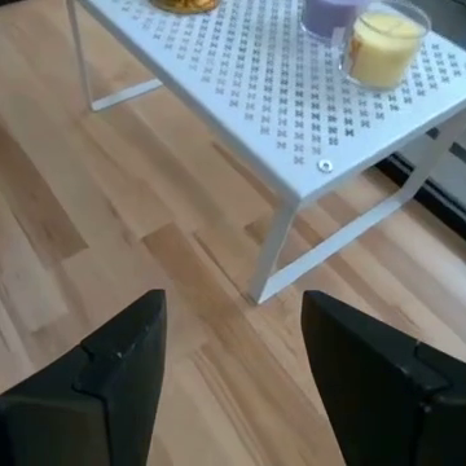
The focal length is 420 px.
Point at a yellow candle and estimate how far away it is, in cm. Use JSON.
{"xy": [388, 34], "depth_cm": 27.5}
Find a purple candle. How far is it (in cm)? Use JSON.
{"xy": [333, 18], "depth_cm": 32.4}
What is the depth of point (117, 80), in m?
0.539
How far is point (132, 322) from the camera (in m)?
0.084
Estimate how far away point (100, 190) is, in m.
0.434
